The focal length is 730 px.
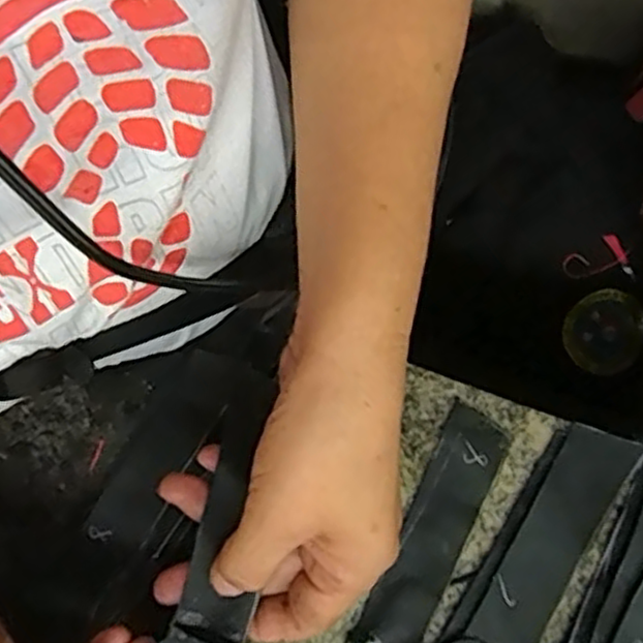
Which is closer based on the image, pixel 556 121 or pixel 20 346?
pixel 20 346

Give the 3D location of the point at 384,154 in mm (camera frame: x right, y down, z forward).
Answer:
(23, -62, 267)

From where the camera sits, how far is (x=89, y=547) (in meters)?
0.347

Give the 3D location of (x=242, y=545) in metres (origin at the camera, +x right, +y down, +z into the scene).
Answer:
(-0.027, 0.079, 0.266)

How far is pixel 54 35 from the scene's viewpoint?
7.92 inches

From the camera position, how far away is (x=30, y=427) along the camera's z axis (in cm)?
37.3

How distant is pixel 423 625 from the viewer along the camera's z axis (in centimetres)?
31.1

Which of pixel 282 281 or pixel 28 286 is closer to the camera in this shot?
pixel 28 286

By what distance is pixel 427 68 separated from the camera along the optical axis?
0.276 meters

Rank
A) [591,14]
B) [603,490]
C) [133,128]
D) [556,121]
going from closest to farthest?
1. [133,128]
2. [603,490]
3. [556,121]
4. [591,14]

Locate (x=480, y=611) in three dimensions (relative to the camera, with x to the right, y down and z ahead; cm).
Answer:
(6.7, 12.1, 30.6)

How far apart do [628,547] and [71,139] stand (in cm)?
27.0

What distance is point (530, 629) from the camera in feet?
0.996

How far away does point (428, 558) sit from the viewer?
0.319 meters

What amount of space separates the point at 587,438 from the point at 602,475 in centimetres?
1.7

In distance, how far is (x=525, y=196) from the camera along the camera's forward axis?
21.62 inches

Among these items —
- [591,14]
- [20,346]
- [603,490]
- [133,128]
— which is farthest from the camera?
[591,14]

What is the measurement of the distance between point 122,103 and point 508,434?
213 millimetres

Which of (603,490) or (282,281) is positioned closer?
(603,490)

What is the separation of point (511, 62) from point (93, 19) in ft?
1.486

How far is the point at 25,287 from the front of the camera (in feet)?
0.864

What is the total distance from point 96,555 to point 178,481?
73 mm

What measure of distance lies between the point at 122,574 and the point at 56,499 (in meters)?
0.052
